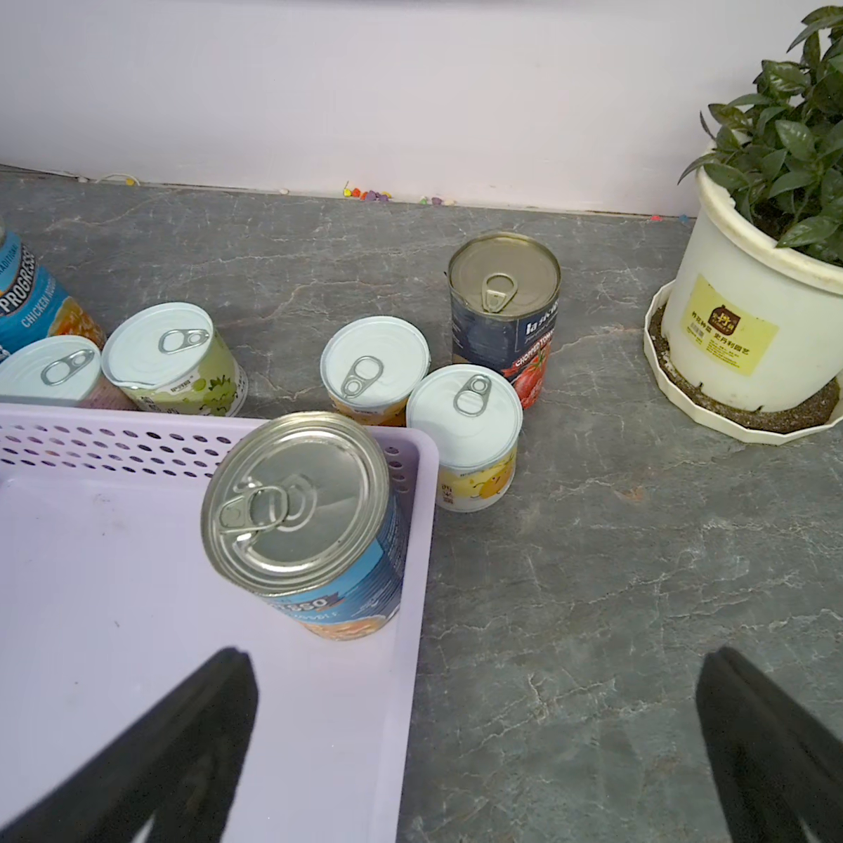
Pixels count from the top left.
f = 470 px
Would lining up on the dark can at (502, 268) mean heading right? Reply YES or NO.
YES
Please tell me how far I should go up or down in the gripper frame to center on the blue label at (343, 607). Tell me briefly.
Move the gripper 3.8 inches down.
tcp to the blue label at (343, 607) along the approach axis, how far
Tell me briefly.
4.1 inches.
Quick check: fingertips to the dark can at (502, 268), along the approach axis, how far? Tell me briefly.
The dark can at (502, 268) is 10.1 inches ahead.
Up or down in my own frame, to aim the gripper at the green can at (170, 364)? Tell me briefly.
Go down.
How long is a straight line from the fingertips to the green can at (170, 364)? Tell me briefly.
Estimated at 12.7 inches.
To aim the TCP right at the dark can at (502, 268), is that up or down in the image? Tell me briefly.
Nudge it up.
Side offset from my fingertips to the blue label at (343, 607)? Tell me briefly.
Close to 2.5 inches left.
